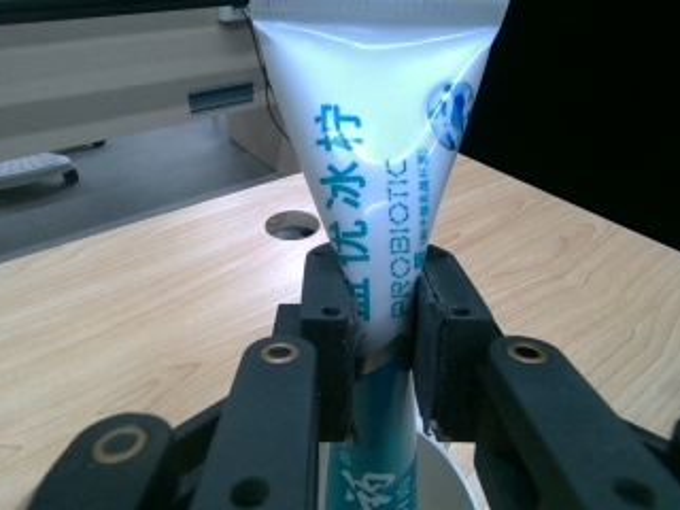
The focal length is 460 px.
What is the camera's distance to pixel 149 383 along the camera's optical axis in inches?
10.74

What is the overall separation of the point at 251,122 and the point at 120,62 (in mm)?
665

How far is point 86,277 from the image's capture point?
0.351m

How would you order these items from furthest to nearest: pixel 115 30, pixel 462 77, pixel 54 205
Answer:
pixel 54 205 → pixel 115 30 → pixel 462 77

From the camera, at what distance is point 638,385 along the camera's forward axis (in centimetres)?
27.9

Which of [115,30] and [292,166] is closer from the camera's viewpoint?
[115,30]

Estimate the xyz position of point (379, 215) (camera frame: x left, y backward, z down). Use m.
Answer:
(-0.007, -0.081, -0.007)

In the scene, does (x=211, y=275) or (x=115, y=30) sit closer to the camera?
(x=211, y=275)

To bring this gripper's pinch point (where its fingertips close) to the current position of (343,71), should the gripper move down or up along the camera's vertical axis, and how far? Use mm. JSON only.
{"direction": "up", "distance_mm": 37}

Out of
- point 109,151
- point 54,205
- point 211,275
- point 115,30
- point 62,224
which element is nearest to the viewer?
point 211,275

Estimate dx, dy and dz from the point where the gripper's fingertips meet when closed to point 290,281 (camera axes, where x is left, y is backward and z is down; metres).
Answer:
(0.045, -0.238, 0.013)

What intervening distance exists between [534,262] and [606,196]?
469 millimetres

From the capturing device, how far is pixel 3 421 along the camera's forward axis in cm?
24.8

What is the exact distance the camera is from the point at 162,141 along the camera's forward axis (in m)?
2.014

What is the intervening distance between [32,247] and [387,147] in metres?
1.598

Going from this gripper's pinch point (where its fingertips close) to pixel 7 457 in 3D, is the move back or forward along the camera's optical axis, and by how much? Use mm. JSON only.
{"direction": "forward", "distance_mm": 119}

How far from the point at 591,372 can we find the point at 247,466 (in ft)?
0.960

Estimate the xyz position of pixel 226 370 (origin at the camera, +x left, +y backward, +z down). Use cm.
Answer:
(7.0, -28.2, 7.1)

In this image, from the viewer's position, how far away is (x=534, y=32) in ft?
2.459

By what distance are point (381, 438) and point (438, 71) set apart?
0.071m

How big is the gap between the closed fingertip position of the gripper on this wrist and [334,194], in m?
0.039

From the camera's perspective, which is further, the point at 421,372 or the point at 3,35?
the point at 3,35

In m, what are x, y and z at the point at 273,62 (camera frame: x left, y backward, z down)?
(0.011, -0.078, -0.033)

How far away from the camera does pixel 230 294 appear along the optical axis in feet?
1.110

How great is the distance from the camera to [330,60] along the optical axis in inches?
2.94

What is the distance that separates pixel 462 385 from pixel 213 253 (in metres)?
0.325

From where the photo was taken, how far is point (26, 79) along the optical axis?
1082 mm
